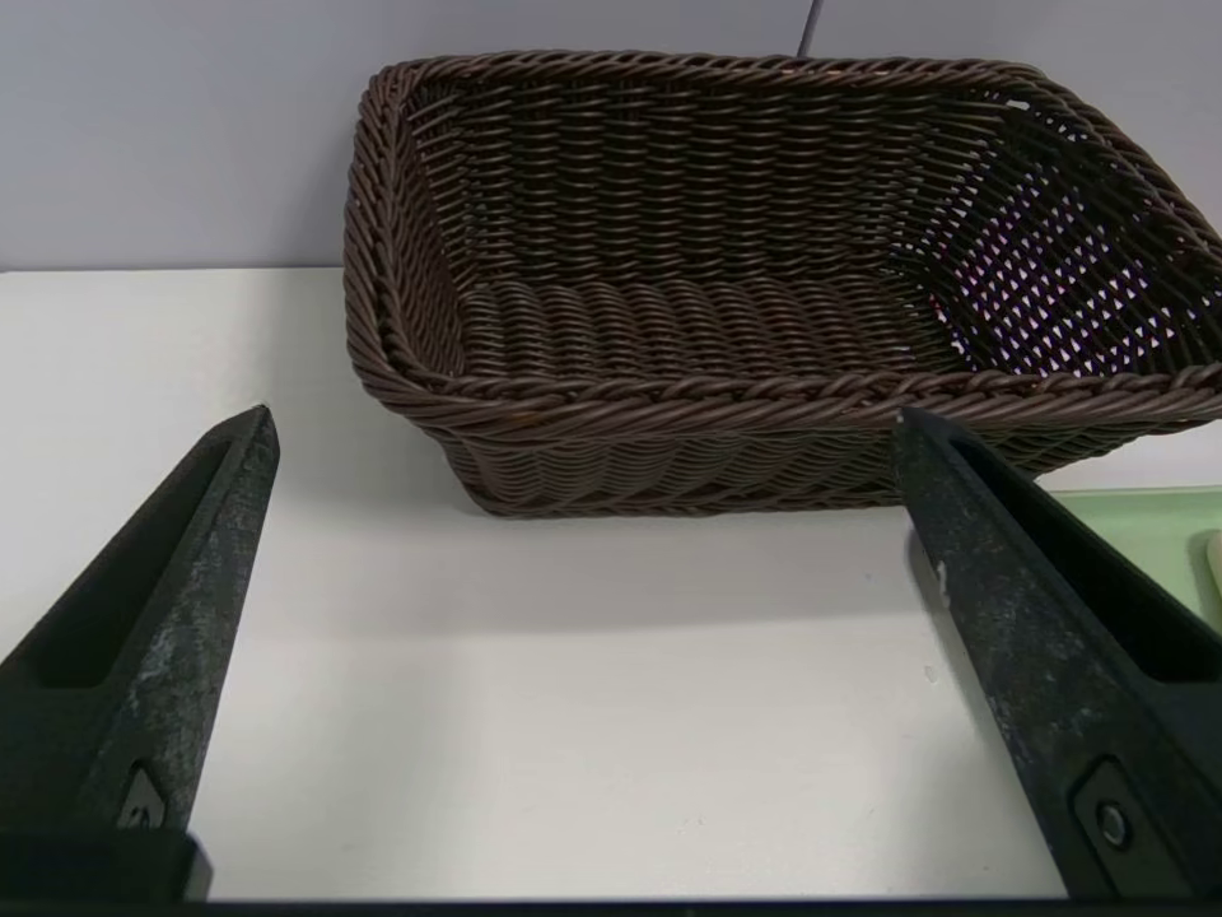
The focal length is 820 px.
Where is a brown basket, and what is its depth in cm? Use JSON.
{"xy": [700, 256], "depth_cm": 39.2}
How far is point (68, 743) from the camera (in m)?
0.066
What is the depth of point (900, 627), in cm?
29.4
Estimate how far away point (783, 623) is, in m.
0.295
